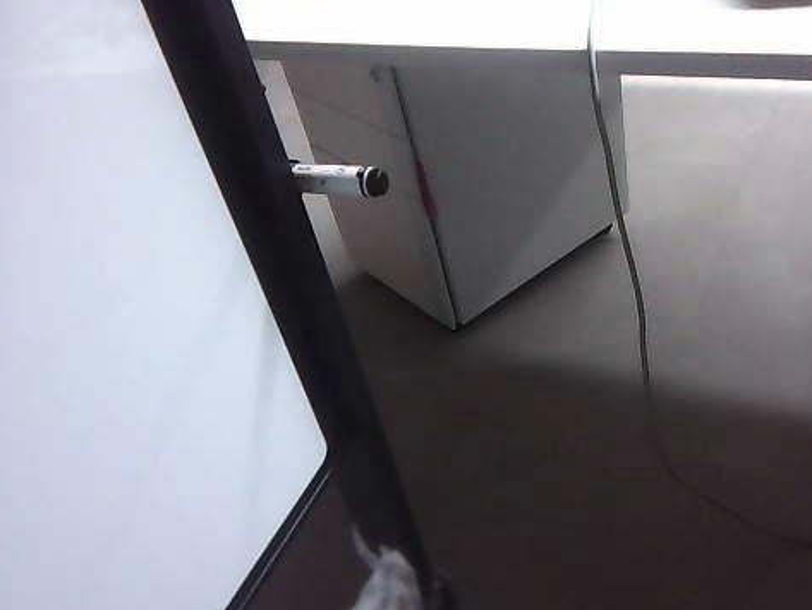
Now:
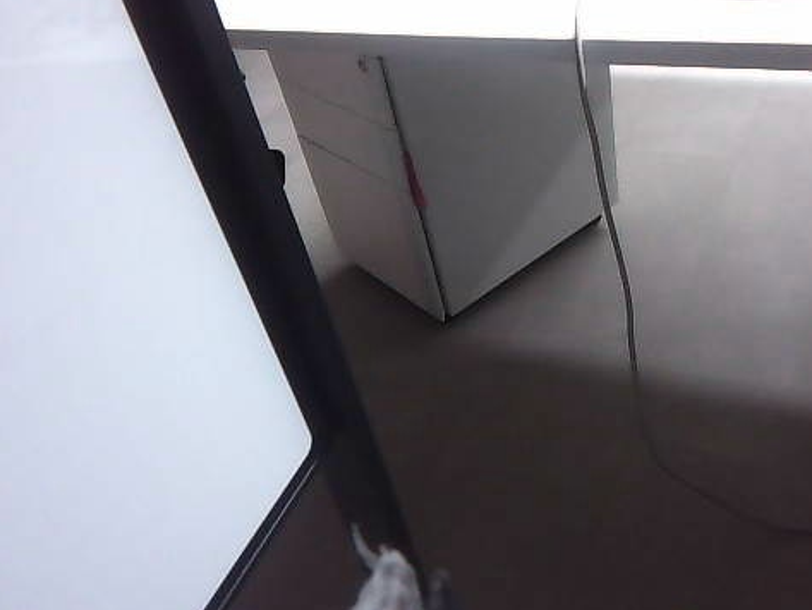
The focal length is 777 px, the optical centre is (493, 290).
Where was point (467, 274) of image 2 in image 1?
[479, 282]
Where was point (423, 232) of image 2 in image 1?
[434, 241]
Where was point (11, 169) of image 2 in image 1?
[34, 178]
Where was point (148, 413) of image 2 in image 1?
[165, 420]
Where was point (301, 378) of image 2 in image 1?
[315, 386]
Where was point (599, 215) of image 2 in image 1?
[611, 223]
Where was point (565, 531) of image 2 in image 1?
[576, 541]
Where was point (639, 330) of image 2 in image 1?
[650, 340]
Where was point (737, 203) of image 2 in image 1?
[749, 213]
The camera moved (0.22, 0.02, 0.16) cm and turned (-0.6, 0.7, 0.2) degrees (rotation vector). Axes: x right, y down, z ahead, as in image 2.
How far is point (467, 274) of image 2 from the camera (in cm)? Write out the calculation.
Match in image 1: (479, 282)
Lens distortion: small
With the camera's turn undone = (479, 282) rotated by (0.6, -0.7, -0.2) degrees = (469, 274)
Disparity in x = 469 - 467 = 2 px, too small to triangulate
Estimated depth ≈ 159.2 cm
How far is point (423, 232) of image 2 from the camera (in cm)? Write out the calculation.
Match in image 1: (434, 241)
Lens distortion: small
With the camera's turn undone = (434, 241) rotated by (0.6, -0.7, -0.2) degrees = (424, 233)
Disparity in x = 424 - 423 = 1 px, too small to triangulate
Estimated depth ≈ 147.5 cm
